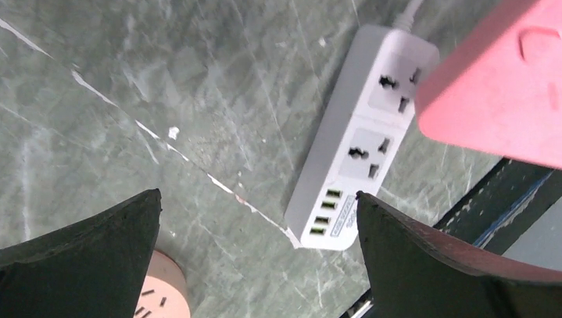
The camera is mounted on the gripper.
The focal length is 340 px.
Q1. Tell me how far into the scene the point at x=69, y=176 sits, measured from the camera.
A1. The depth is 19.7 centimeters.

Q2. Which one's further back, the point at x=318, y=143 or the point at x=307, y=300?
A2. The point at x=307, y=300 is more distant.

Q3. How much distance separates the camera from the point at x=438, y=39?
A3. Its depth is about 25.2 centimeters.

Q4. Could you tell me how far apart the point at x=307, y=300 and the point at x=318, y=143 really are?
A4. approx 16.6 centimeters

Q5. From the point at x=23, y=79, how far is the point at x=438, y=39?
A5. Estimated: 26.7 centimeters.

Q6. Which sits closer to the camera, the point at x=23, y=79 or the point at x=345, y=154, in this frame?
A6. The point at x=23, y=79 is nearer.

